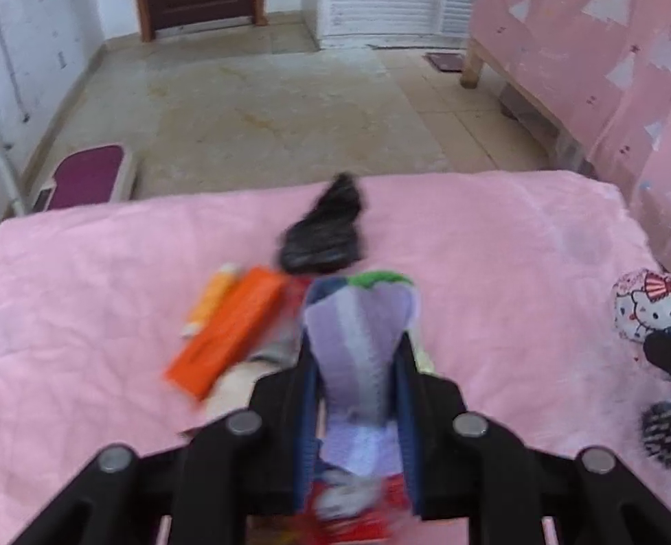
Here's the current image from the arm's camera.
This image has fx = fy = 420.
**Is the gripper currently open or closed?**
Closed on a soft fabric item.

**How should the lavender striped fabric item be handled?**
It should be gripped gently but securely, as it is soft and may deform or snag.

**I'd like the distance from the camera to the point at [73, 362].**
Approx. 23.1 cm.

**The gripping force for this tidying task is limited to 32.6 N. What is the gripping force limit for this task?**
The gripping force limit is 32.6 N.

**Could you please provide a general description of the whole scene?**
A black two-fingered gripper is positioned above a pink, cloth-covered surface with a small pile of assorted items, including a lavender striped sock-like item, an orange object and a black crumpled item. Beyond the surface lies a tiled floor, with patterned pink fabric hanging on the right and a door at the back of the room.

